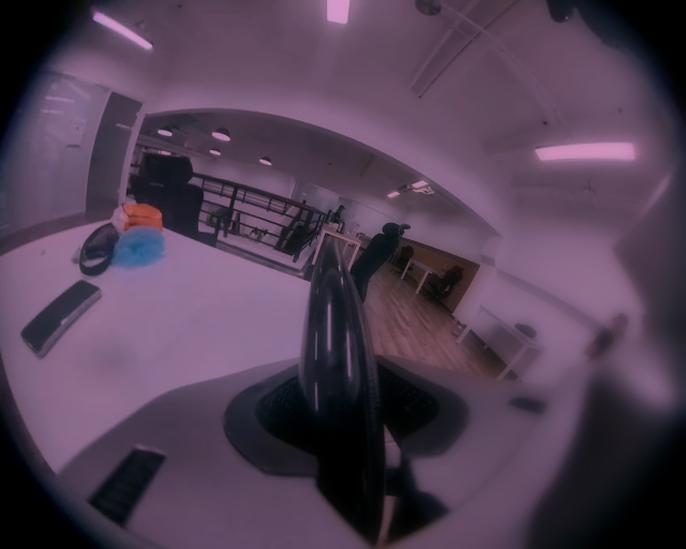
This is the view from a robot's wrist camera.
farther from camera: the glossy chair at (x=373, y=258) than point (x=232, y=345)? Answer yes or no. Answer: yes
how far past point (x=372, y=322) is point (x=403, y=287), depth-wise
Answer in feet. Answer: around 7.5 feet
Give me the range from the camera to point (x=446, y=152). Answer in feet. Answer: around 6.7 feet
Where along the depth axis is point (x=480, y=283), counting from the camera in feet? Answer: around 9.9 feet
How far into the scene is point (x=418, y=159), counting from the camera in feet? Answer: around 6.9 feet
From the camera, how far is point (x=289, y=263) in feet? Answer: around 8.4 feet
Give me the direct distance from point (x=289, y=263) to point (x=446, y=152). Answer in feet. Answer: around 10.5 feet
